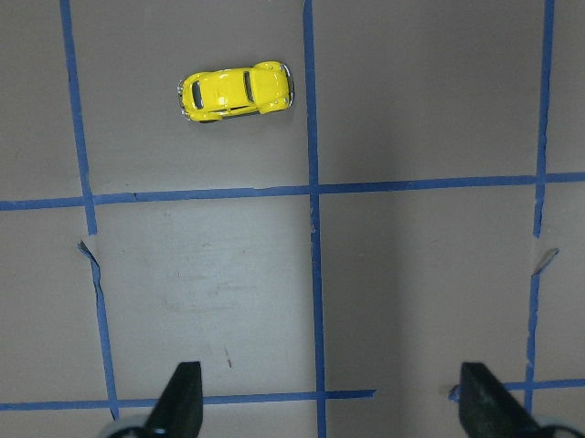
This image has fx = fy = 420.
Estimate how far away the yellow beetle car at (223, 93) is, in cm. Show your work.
Actual size ≈ 11.5 cm
Endpoints: (179, 101), (292, 82)
Size in pixels = √((292 − 179)² + (101 − 82)²) = 115 px
Depth = focal length × actual size ÷ size in pixels = 420 × 11.5 ÷ 115 = 42.0 cm
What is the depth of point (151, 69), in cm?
43.3
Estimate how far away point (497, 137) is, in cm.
44.4
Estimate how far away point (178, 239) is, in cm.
46.1
